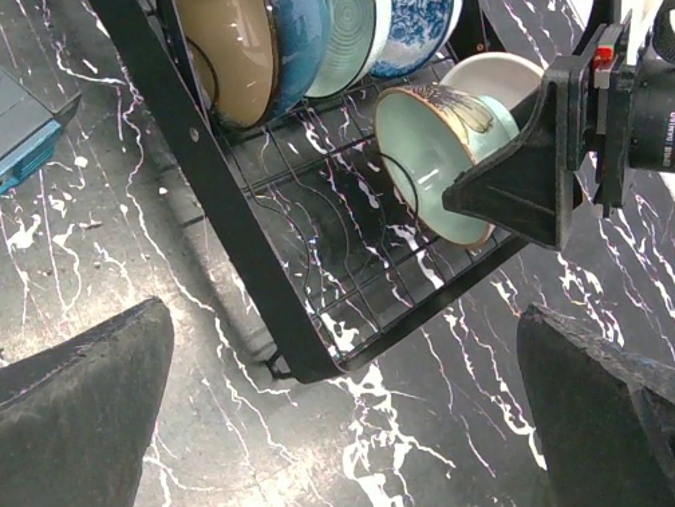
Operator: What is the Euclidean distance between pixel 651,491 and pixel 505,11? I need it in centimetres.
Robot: 61.4 cm
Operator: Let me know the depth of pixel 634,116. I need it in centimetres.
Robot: 26.2 cm
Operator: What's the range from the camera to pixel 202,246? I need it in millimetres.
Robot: 362 mm
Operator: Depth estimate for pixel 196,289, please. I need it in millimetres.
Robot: 353 mm
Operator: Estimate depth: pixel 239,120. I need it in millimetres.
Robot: 342 mm
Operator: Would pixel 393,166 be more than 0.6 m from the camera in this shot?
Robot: no
